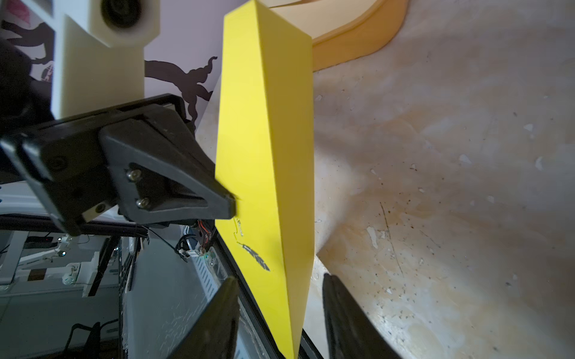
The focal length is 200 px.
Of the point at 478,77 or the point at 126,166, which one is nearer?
the point at 126,166

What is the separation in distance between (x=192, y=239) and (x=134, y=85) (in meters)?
0.39

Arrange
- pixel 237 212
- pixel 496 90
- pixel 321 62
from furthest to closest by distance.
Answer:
1. pixel 321 62
2. pixel 496 90
3. pixel 237 212

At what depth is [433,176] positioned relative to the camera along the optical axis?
193 mm

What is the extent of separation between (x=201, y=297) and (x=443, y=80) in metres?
0.49

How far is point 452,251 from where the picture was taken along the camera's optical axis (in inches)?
6.69

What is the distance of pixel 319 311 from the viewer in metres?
0.23

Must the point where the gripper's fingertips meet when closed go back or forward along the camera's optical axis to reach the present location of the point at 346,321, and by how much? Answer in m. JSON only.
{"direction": "back", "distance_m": 0.026}

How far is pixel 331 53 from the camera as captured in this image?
277 millimetres

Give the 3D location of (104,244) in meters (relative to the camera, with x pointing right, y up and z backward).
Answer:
(-0.962, -0.368, -1.101)

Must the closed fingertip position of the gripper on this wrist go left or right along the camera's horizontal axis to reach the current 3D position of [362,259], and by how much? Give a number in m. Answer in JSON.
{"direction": "right", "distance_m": 0.088}

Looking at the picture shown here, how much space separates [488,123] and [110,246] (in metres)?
1.46

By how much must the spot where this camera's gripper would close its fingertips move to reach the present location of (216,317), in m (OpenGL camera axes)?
(-0.023, 0.004, 0.026)

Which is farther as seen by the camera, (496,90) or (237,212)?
(496,90)

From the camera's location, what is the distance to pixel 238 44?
0.278 feet

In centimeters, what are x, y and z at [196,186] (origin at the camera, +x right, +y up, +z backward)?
(-4.9, -0.8, -11.6)

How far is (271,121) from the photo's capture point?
0.09 m

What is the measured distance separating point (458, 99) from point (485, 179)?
0.252ft

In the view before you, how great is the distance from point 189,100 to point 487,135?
72.6 centimetres

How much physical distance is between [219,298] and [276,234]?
44mm

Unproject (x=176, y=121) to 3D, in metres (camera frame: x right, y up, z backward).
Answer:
(-0.070, 0.033, -0.137)

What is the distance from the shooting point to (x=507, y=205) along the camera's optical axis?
0.510 ft

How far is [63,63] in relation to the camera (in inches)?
4.14

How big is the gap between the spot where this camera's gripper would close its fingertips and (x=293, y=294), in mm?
50

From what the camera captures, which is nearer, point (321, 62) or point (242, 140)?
point (242, 140)

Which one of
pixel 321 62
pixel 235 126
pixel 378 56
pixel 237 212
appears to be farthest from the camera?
pixel 321 62

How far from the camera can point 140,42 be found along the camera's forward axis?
0.11 meters
